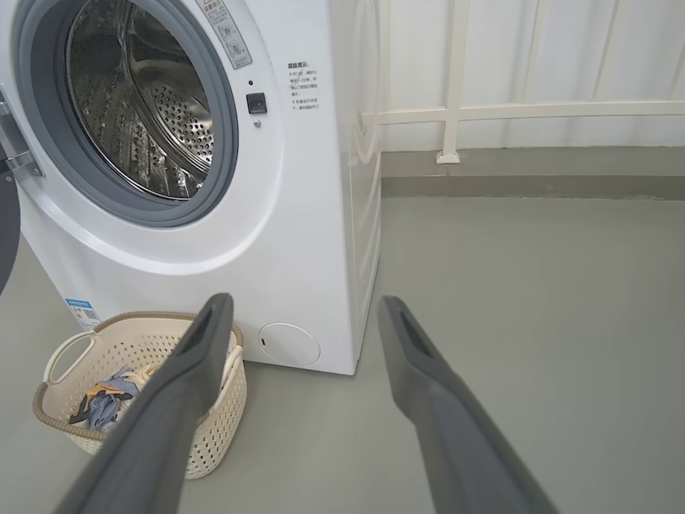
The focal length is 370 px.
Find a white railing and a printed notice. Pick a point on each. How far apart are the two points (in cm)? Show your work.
White railing: at (507, 110), depth ≈ 106.9 cm
Printed notice: at (302, 72), depth ≈ 37.0 cm
Gap in the image plane ≈ 64.7 cm
Depth gap = 106.9 - 37.0 = 69.9 cm
Distance = √(gap in the image plane² + depth gap²) = √(64.7² + 69.9²) = 95.2 cm
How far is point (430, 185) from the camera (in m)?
1.16
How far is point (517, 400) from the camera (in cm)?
55.2
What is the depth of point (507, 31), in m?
1.02
